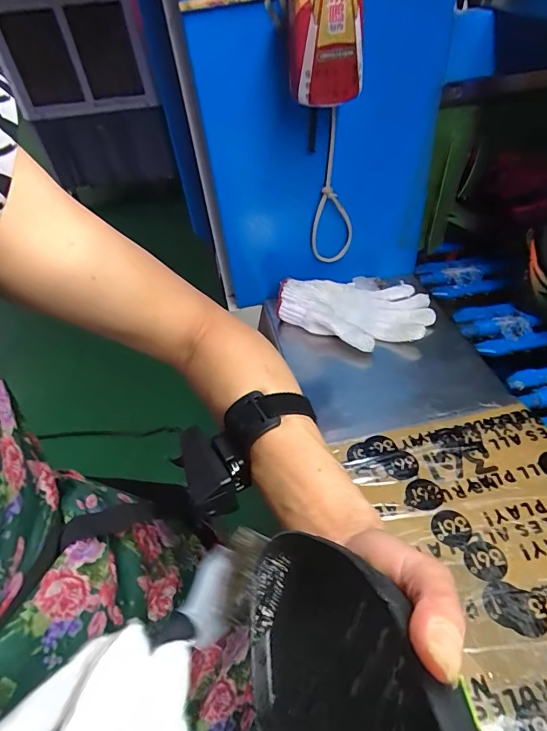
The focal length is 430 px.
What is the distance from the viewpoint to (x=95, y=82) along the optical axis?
2.395 m

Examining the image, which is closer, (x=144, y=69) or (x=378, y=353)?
(x=378, y=353)

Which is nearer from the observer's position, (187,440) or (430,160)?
(187,440)

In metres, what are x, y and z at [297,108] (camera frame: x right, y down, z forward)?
(0.028, -0.287, 0.500)

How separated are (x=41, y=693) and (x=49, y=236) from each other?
0.708 ft

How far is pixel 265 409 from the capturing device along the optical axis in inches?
11.98

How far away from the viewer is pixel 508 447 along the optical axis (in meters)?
0.421

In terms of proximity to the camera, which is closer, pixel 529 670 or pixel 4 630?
pixel 4 630

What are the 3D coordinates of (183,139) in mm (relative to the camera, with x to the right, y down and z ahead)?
(-122, -309, 617)

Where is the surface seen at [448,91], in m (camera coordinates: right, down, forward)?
(0.220, -0.342, 0.552)

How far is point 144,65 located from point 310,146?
2208 mm

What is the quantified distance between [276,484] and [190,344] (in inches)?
5.32

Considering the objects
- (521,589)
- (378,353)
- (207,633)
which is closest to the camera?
(207,633)

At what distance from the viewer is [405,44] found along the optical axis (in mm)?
495

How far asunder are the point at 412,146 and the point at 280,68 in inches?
8.81

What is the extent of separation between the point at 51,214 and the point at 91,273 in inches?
1.41

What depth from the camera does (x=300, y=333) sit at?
1.938 ft

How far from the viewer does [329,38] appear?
401mm

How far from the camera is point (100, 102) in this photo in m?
2.432

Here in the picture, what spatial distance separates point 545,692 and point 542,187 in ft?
3.107

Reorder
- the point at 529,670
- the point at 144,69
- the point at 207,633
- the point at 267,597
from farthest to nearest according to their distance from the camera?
1. the point at 144,69
2. the point at 529,670
3. the point at 267,597
4. the point at 207,633

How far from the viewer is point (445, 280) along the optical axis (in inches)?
27.60

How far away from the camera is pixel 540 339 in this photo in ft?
1.922
